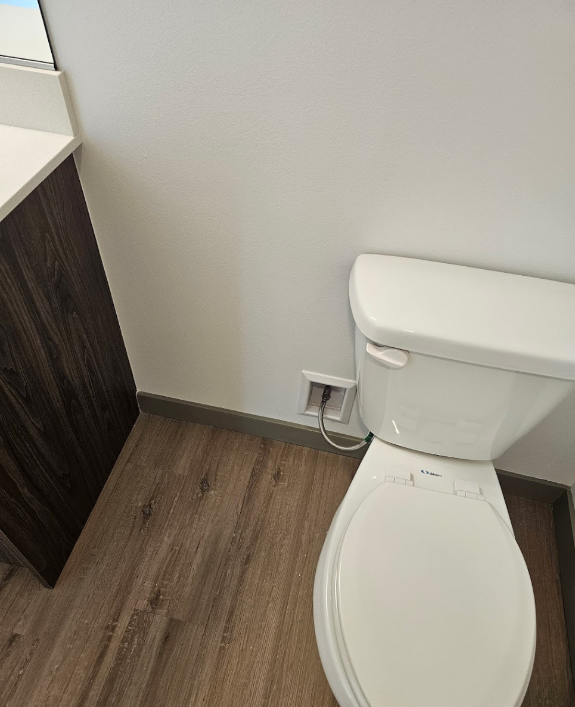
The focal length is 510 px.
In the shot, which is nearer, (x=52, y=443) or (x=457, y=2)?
(x=457, y=2)

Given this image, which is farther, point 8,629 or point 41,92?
point 8,629

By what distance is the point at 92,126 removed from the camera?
89cm

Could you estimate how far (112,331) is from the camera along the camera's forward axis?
1.23 m

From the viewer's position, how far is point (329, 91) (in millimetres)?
776

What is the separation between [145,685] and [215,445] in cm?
58

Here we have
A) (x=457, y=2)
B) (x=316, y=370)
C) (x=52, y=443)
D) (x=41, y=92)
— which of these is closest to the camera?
(x=457, y=2)

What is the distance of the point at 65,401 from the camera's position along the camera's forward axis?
107 cm

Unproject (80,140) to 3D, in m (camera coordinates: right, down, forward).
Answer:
(-0.37, -0.38, 0.91)

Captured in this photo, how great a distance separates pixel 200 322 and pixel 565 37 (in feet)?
2.76

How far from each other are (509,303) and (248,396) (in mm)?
725

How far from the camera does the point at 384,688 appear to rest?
29.8 inches

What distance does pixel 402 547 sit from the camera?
0.88 m

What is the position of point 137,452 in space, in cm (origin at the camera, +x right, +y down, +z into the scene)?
(-41, 27, 141)

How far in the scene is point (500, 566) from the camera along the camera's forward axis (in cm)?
87

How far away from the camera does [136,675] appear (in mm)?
1073

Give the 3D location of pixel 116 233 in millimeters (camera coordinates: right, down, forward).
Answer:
(-351, -246, 1054)

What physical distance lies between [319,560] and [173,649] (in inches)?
17.1

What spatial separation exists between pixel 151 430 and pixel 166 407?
8cm

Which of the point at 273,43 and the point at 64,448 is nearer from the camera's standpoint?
the point at 273,43

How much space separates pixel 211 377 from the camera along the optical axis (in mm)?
1336

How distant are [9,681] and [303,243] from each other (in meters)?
1.07

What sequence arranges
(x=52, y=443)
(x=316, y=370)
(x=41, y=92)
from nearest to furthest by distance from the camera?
(x=41, y=92) → (x=52, y=443) → (x=316, y=370)
